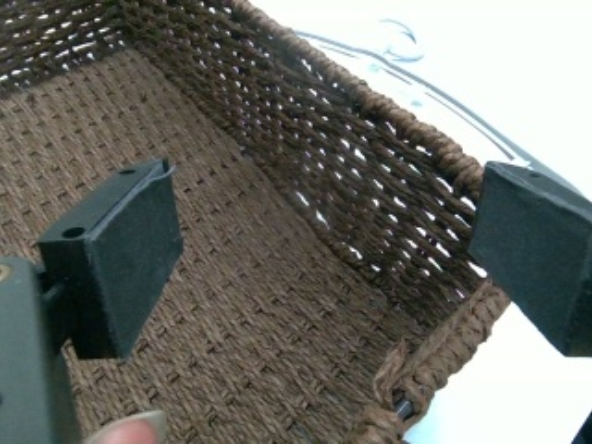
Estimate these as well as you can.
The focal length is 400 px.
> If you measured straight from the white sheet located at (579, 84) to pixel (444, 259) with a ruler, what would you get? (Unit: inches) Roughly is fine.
13 in.
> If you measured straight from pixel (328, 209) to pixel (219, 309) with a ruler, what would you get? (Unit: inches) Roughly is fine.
3 in.
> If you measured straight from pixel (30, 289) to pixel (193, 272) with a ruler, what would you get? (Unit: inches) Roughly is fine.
7 in.
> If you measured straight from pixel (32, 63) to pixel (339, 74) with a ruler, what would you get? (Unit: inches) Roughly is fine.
12 in.
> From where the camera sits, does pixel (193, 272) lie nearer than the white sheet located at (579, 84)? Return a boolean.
True
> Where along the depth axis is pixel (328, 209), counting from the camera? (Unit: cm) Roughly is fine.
25 cm.
